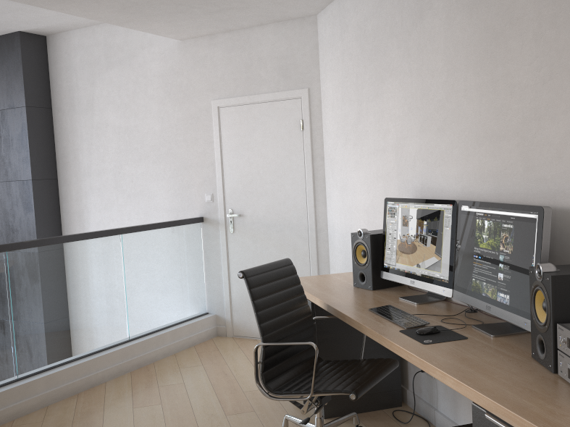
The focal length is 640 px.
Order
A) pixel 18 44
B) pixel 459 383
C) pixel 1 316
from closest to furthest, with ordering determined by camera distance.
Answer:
pixel 459 383, pixel 1 316, pixel 18 44

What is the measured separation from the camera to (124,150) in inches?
248

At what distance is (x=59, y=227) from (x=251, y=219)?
2.41 m

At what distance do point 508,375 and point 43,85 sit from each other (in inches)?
233

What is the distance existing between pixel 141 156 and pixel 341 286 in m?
3.06

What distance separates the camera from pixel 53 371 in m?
4.39

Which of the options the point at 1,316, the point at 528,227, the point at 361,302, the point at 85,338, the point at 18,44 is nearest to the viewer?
the point at 528,227

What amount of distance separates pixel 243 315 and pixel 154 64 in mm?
2465

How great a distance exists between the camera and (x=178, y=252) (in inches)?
221

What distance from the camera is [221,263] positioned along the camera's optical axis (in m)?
5.82

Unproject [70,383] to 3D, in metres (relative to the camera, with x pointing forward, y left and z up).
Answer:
(4.46, 1.47, -1.17)

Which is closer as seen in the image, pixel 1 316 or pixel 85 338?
pixel 1 316

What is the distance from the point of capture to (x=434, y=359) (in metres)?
2.31

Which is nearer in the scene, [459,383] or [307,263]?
[459,383]

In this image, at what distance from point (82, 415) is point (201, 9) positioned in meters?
2.96

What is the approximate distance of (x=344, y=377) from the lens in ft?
9.99

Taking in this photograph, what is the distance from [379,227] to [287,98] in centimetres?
167

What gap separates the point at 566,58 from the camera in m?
2.33

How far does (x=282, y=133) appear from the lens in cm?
538

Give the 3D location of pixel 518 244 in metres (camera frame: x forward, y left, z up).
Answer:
(2.43, -0.89, -0.12)

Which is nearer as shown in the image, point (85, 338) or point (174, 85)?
point (85, 338)

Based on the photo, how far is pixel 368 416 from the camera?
3755 millimetres

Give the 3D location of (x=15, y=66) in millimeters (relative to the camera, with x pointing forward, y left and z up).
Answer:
(6525, 2692, 1474)
